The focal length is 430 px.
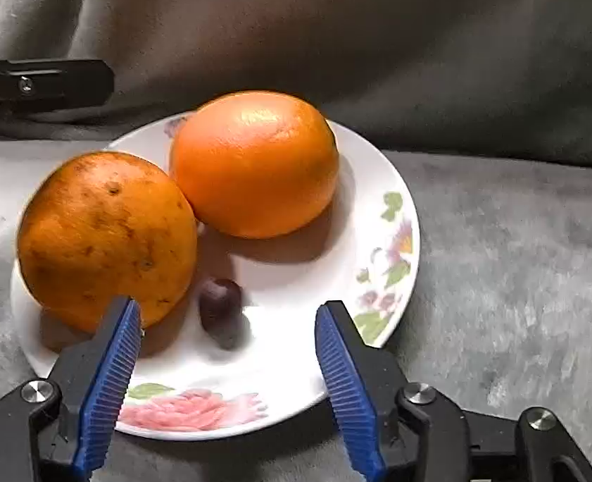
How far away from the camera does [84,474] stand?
0.06 meters

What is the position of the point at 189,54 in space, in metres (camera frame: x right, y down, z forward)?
(-0.057, -0.104, 0.221)

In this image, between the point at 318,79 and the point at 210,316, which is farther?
the point at 318,79

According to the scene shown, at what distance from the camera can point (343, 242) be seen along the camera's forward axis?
0.627 ft

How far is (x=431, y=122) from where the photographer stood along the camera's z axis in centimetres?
23.3

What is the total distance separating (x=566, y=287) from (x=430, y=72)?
0.13 meters

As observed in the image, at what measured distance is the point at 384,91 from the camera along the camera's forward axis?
0.750ft

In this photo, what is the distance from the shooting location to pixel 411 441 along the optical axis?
7.3 cm

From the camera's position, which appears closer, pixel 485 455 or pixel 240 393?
pixel 485 455

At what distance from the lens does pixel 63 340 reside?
0.15 meters

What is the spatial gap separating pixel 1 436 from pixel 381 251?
0.477ft

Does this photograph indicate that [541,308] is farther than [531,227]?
No

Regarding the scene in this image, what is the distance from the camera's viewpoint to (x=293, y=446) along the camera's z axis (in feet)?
0.48

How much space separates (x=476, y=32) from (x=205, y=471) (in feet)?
0.75

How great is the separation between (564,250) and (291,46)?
6.96 inches

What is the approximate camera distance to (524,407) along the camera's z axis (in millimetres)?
145

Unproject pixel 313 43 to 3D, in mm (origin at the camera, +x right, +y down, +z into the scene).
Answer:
(12, -102, 210)
